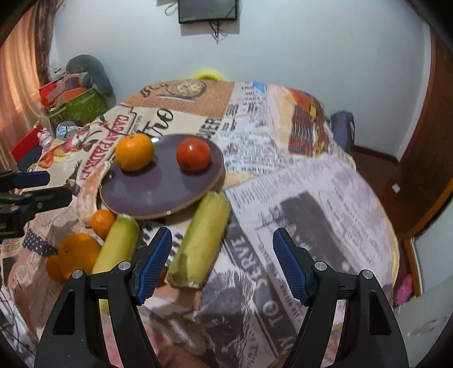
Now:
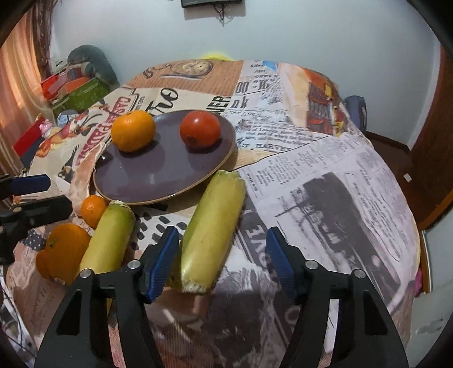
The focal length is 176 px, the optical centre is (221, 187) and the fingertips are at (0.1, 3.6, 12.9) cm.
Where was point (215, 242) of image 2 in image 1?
[205, 249]
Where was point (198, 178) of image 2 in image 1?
[191, 197]
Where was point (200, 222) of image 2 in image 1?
[193, 235]
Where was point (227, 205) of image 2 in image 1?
[215, 221]
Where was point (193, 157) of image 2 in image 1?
[187, 179]
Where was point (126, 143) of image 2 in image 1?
[128, 164]
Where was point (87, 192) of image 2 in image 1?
[95, 205]
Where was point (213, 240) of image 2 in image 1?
[204, 248]
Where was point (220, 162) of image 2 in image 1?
[210, 184]
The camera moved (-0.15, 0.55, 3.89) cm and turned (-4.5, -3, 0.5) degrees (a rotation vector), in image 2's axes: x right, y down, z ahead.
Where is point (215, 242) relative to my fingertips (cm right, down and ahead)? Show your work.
Match in image 1: (205, 249)
Lens distortion: small
Without the rotation = (205, 249) rotated by (4.5, 3, -0.5) degrees = (215, 234)
Disparity in y = 234 − 242 = -8 px, too small to triangulate
Depth by eye ≈ 12.3 cm
Right of the camera ≈ -0.5 cm
Down from the camera ≈ 4.0 cm
From the fingertips = (right, down, depth) − fingertips = (-0.5, 4.0, 12.3) − (0.1, 3.6, 12.9) = (-0.6, 0.4, -0.6) cm
Between the fingers? yes
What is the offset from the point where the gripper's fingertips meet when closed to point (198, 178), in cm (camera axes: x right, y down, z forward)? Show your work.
Match in image 1: (191, 197)
Lens distortion: small
Without the rotation = (191, 197) rotated by (4.5, 3, -0.5) degrees = (200, 183)
Disparity in y = 183 − 178 = 5 px, too small to triangulate
Depth by eye ≈ 16.5 cm
Right of the camera = (x − centre x) × depth / focal length = (198 − 221) × 16.5 / 176 = -2.2 cm
Down from the camera = (y − centre y) × depth / focal length = (178 − 187) × 16.5 / 176 = -0.8 cm
From the fingertips = (right, down, depth) − fingertips = (-2.2, -0.8, 16.5) − (0.1, 3.6, 12.9) = (-2.3, -4.4, 3.6) cm
Between the fingers? no
